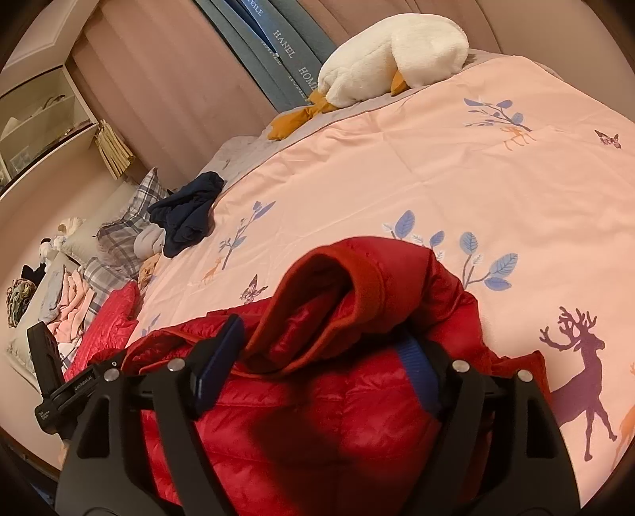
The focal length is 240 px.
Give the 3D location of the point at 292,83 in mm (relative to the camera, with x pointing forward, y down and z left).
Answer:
(1039, -869, 130)

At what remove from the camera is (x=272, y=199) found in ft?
1.881

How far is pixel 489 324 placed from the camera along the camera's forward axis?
0.138m

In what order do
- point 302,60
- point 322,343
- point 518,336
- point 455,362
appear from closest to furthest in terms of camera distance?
point 455,362, point 322,343, point 518,336, point 302,60

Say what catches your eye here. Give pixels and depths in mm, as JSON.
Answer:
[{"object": "jacket", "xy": [318, 417], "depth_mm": 96}]

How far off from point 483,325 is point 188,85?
1.598 meters

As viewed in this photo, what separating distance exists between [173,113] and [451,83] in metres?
1.481

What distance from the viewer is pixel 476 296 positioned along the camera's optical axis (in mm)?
159

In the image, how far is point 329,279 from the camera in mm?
94

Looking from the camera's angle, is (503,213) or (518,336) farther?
(503,213)

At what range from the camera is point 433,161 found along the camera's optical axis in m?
0.314

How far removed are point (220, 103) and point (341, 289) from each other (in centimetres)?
144.5

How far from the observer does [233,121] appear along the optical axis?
119.8 centimetres

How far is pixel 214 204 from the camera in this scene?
700mm

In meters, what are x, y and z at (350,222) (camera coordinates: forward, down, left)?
(0.328, -0.041, -0.044)

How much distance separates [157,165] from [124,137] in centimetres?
37.5

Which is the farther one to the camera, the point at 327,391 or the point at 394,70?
the point at 394,70

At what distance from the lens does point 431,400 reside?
0.065m
